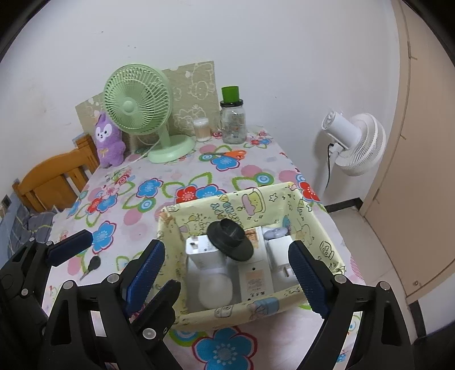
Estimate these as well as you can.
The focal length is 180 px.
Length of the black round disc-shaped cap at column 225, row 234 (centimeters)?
7.1
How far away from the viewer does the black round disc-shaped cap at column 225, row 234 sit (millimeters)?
216
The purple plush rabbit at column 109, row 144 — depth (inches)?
20.4
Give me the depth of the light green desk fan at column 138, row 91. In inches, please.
13.1
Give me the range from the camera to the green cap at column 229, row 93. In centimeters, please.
45.0
